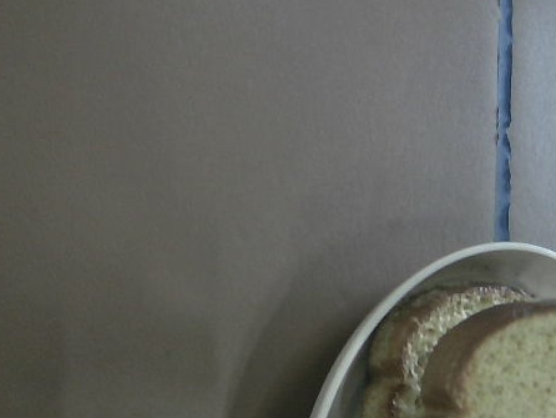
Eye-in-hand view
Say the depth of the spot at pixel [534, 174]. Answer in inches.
11.3 inches

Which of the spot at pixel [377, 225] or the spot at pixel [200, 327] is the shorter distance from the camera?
The spot at pixel [200, 327]

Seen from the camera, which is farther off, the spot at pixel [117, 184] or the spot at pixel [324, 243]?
The spot at pixel [324, 243]

